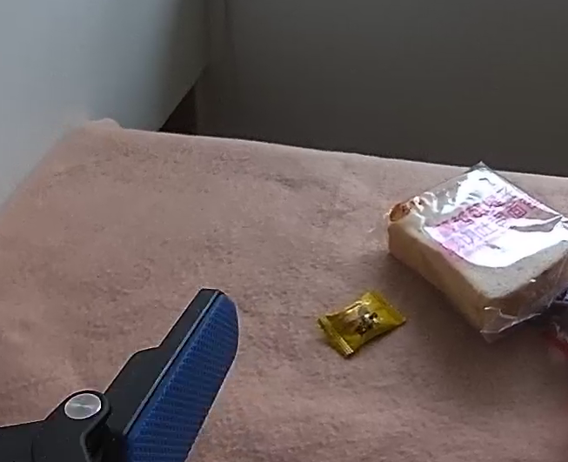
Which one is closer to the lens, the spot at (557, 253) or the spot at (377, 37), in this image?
The spot at (557, 253) sits closer.

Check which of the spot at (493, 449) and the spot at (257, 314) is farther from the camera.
It would be the spot at (257, 314).

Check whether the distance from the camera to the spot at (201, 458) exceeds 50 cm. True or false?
false

